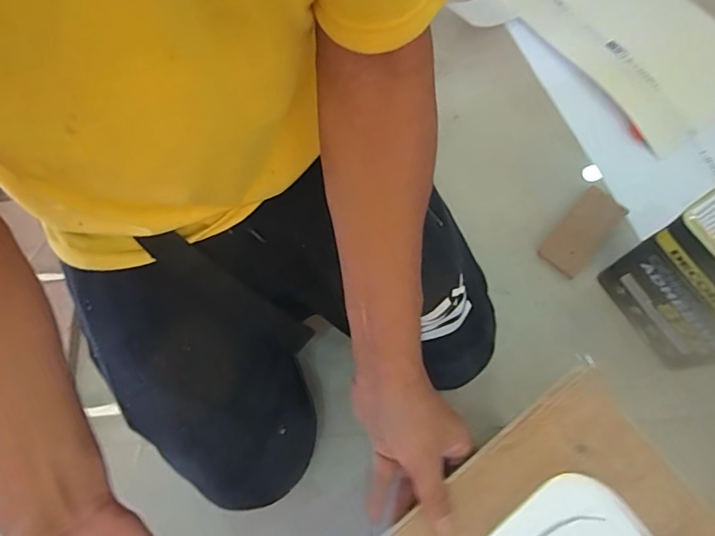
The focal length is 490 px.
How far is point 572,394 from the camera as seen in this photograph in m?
0.383

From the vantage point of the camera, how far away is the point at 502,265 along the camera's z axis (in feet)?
2.288

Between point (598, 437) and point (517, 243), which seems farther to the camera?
point (517, 243)

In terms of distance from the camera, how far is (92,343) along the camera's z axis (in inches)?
19.65

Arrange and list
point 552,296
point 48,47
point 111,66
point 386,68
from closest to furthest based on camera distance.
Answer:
1. point 48,47
2. point 111,66
3. point 386,68
4. point 552,296

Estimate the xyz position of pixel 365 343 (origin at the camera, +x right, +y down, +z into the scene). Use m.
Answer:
(0.007, 0.054, 0.364)

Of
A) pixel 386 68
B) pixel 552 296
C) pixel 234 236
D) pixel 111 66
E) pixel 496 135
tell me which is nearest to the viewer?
pixel 111 66

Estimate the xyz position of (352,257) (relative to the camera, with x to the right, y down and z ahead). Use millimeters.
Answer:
(-2, -9, 354)

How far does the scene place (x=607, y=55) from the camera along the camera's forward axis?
0.741 metres

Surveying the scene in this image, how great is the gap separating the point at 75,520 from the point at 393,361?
22.4cm

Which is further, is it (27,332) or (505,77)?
(505,77)

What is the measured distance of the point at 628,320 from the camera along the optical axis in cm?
65.1

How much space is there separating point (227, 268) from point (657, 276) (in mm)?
469

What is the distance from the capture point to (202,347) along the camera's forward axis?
0.489m

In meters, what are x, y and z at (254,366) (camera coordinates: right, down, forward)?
(-0.103, 0.099, 0.517)

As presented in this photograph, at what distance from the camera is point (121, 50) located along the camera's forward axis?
0.225 meters

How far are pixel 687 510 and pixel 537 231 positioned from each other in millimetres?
413

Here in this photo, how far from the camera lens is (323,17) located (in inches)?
11.09

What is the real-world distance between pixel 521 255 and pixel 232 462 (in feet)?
1.499

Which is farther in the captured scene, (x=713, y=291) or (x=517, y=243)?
(x=517, y=243)

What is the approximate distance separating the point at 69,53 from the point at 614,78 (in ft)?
2.520

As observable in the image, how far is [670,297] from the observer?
0.540 meters

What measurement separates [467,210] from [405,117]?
444 millimetres
